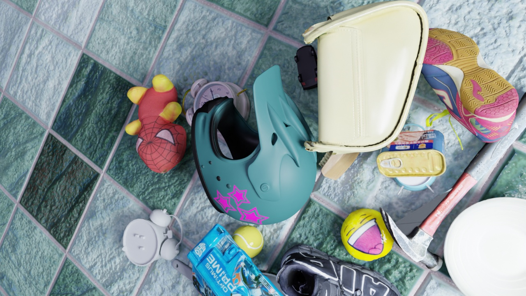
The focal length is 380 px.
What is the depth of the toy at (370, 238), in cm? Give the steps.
Edge pixels: (353, 211), (376, 259)
Physical size ≈ 9.6 cm
Size in the image = √((376 − 353)² + (259 − 211)²) = 53 px
Depth = focal length × physical size / size in the image = 380 × 9.6 / 53 = 68.8 cm
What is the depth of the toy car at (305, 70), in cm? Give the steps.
Edge pixels: (303, 46), (311, 89)
Physical size ≈ 8.6 cm
Size in the image = √((311 − 303)² + (89 − 46)²) = 44 px
Depth = focal length × physical size / size in the image = 380 × 8.6 / 44 = 74.3 cm
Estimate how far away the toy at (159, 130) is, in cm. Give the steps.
Edge pixels: (139, 86), (166, 172)
Physical size ≈ 20.5 cm
Size in the image = √((166 − 139)² + (172 − 86)²) = 90 px
Depth = focal length × physical size / size in the image = 380 × 20.5 / 90 = 86.6 cm
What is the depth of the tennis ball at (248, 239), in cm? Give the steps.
Edge pixels: (237, 228), (260, 251)
Physical size ≈ 6.6 cm
Size in the image = √((260 − 237)² + (251 − 228)²) = 33 px
Depth = focal length × physical size / size in the image = 380 × 6.6 / 33 = 76.0 cm
